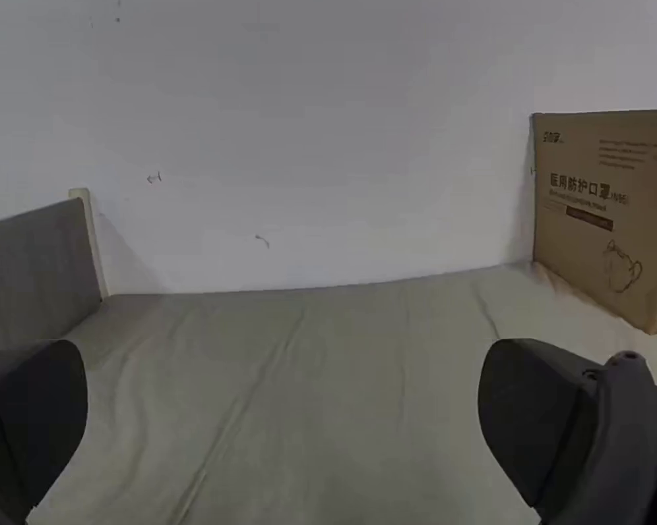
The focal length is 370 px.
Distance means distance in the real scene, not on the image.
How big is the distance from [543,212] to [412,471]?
96.5 centimetres

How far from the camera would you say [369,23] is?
945mm

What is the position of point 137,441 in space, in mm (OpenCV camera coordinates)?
(-306, 324, 552)

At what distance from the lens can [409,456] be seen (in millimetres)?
532

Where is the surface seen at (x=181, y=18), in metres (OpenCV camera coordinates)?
(-0.443, -0.730, 0.902)

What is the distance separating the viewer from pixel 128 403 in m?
0.64

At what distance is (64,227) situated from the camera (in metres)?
0.94

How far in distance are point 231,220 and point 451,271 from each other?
2.386ft

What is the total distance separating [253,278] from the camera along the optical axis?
1191 mm

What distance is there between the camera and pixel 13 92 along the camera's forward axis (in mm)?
927

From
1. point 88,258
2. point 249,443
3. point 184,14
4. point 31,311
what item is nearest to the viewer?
point 249,443

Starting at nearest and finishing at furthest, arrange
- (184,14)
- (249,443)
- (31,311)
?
1. (249,443)
2. (31,311)
3. (184,14)

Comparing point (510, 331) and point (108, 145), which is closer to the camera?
point (510, 331)

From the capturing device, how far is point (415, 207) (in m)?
1.14

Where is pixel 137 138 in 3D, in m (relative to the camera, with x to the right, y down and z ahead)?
(-0.598, -0.370, 1.022)

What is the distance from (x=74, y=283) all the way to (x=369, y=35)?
1.17 metres

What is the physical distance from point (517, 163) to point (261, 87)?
2.810ft

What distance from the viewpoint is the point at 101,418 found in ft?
1.94

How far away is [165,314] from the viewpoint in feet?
3.40

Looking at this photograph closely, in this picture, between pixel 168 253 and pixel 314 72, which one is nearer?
pixel 314 72

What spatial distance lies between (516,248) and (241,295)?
0.93 meters

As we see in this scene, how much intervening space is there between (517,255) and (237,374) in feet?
3.23

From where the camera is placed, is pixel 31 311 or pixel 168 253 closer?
pixel 31 311
